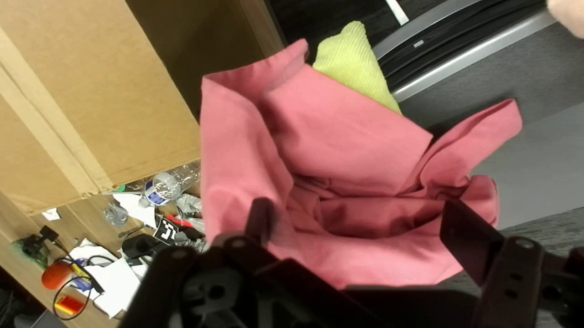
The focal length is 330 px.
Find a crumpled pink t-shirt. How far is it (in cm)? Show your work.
Position in the image: (351, 146)
Edges: (200, 129), (499, 215)
Size in pixels = sqrt((499 - 200)^2 + (215 - 129)^2) = 311 px
Physical size: about 17.7 cm
Depth = focal length * physical size / size in pixels = 330 * 17.7 / 311 = 18.8 cm
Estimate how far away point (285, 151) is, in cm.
19.7
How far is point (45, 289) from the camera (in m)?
1.13
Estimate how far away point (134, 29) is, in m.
0.31
